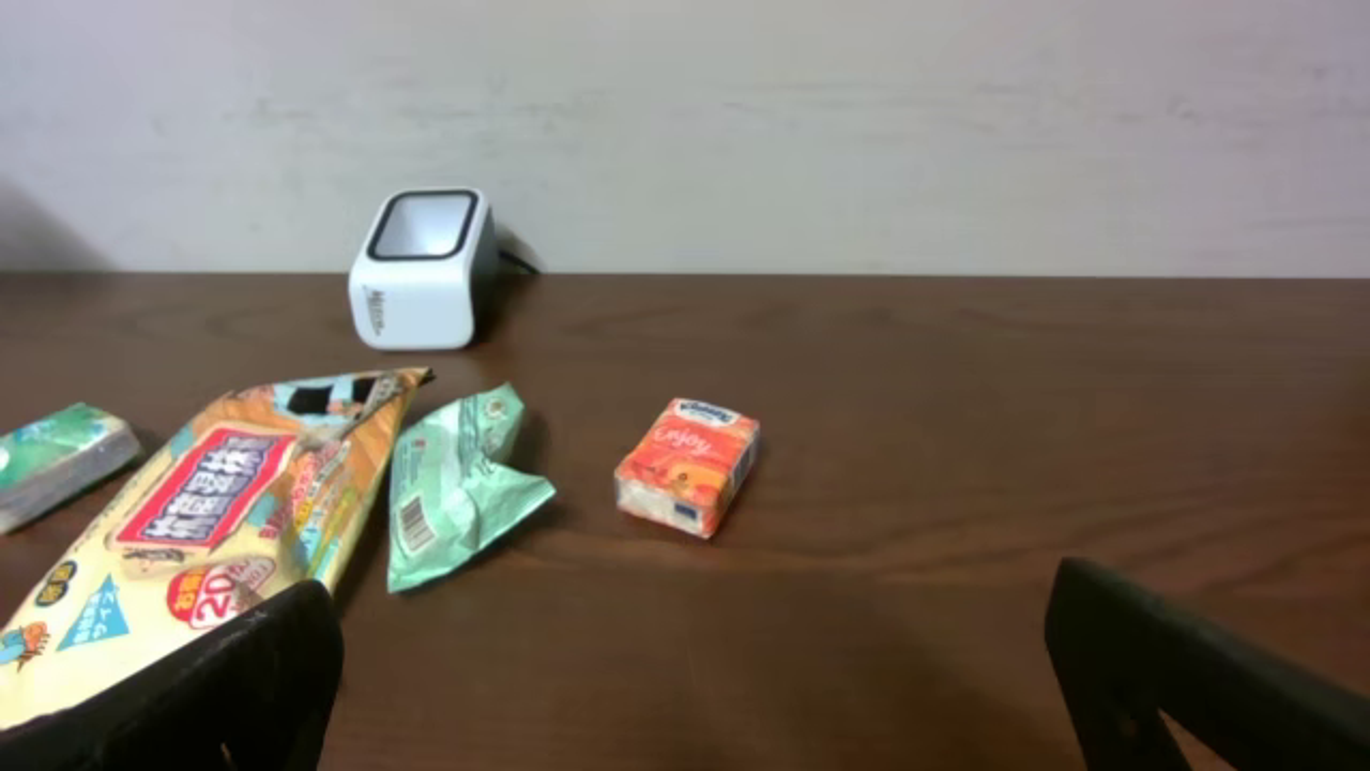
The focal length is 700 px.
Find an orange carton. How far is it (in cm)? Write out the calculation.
Pixel: (690, 465)
Opposite edges: (654, 521), (716, 408)
Size in the image = sqrt((716 - 654)**2 + (521 - 408)**2) = 129 px
Physical size ~ 6.7 cm
Depth = focal length * physical size / size in the image = 700 * 6.7 / 129 = 36.4 cm
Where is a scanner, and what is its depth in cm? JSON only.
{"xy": [422, 266], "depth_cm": 47.9}
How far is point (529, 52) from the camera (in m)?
0.530
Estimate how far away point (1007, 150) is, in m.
0.536
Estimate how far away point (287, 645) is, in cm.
8.1
